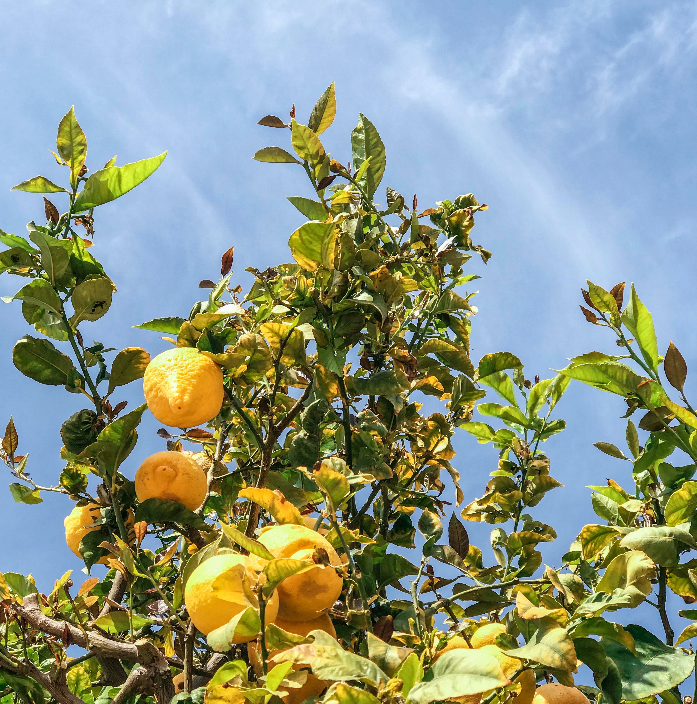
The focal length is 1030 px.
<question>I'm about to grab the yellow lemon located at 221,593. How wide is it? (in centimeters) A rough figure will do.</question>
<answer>7</answer>
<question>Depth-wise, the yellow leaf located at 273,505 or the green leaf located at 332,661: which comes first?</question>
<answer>green leaf</answer>
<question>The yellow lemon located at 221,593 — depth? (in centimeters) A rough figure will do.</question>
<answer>80</answer>
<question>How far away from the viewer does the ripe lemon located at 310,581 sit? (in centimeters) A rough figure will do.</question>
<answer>85</answer>
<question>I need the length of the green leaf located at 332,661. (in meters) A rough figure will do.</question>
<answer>0.08</answer>
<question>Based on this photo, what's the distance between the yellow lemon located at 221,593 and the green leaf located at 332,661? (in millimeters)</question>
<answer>105</answer>
